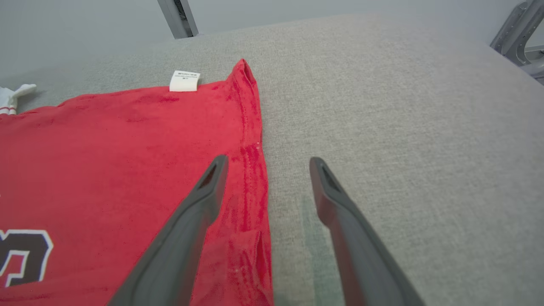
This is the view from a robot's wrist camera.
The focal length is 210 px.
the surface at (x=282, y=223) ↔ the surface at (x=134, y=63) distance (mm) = 281
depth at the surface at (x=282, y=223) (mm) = 124
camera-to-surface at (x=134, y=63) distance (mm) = 266
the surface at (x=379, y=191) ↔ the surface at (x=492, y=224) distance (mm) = 64
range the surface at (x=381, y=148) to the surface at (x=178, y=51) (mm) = 272
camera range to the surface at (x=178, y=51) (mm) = 275
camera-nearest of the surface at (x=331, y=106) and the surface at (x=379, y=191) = surface at (x=379, y=191)
